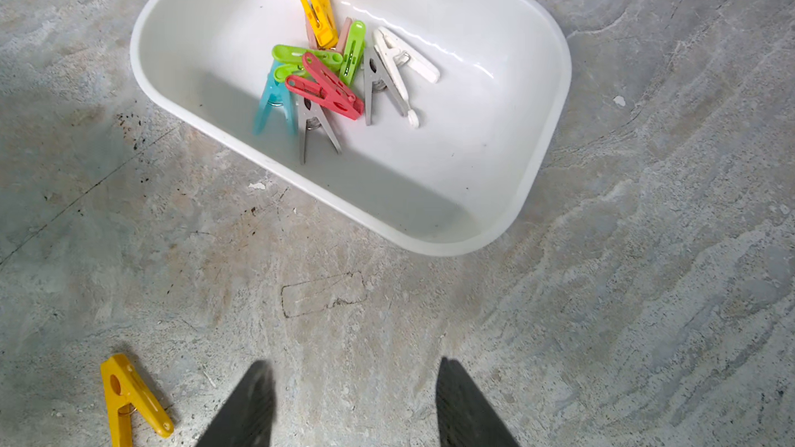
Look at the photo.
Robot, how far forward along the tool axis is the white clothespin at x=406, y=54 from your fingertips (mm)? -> The white clothespin at x=406, y=54 is 232 millimetres ahead.
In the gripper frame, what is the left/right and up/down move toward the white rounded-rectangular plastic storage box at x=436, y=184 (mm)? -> Move 61 millimetres to the right and 40 millimetres down.
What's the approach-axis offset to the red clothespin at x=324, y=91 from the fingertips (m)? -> The red clothespin at x=324, y=91 is 0.201 metres ahead.
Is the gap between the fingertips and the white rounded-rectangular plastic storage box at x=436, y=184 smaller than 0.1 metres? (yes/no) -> no
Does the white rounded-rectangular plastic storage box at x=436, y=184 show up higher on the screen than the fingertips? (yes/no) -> Yes.
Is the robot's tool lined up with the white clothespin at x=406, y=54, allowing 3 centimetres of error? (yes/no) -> no
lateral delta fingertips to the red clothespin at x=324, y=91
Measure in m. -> 0.017 metres to the left, more or less.
